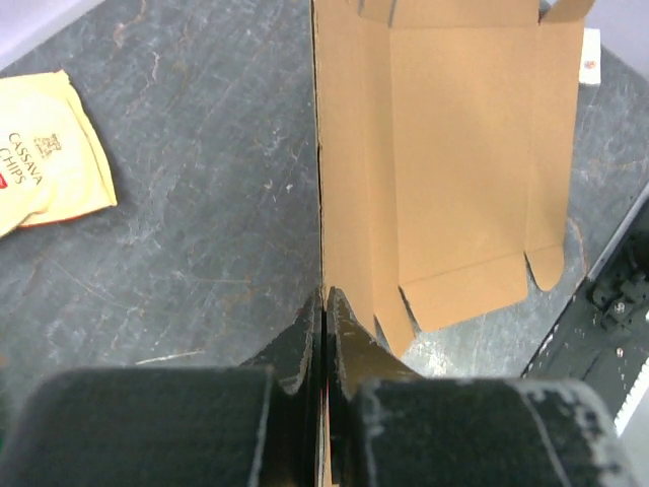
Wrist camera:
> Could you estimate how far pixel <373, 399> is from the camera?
about 3.3 centimeters
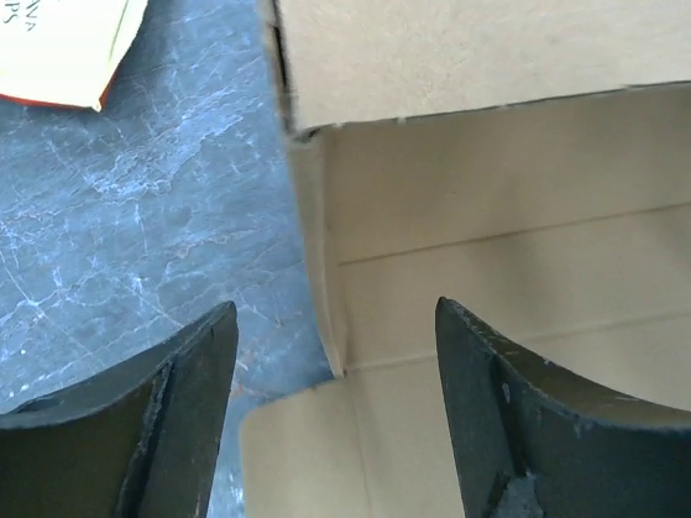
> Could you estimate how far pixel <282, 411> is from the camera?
about 24.4 centimeters
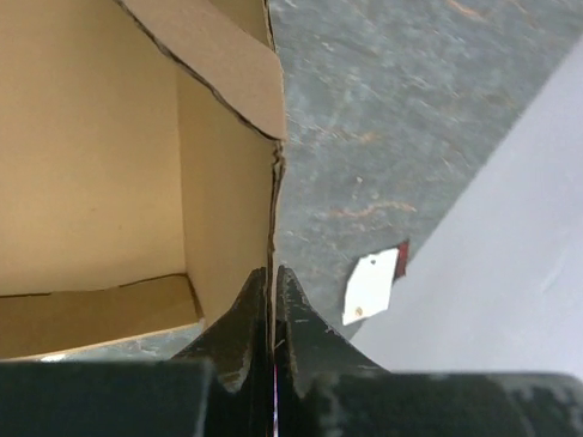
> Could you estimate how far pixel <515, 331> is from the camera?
about 66.8 centimeters
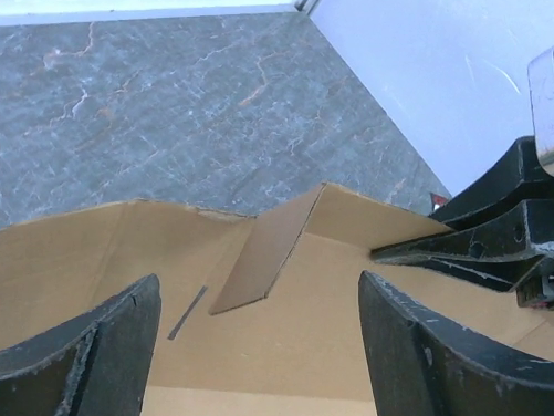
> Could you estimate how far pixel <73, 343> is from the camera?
about 8.5 centimeters
